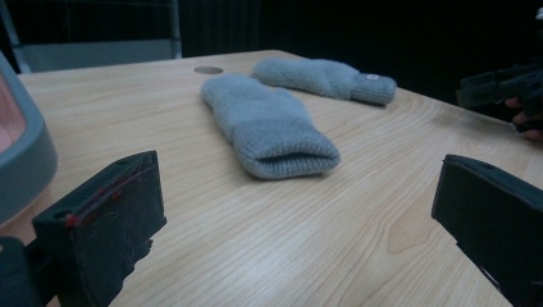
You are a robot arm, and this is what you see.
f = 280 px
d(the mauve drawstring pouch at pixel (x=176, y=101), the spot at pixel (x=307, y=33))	not in frame
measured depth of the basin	77mm
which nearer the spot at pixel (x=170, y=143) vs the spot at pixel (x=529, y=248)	the spot at pixel (x=529, y=248)
